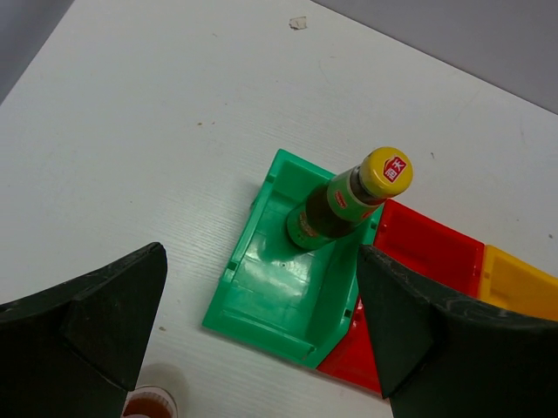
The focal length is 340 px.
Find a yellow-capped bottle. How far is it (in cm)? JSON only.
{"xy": [340, 204], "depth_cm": 26.4}
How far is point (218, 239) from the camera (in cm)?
37.8
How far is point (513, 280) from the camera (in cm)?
38.6
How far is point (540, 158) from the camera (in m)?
0.515
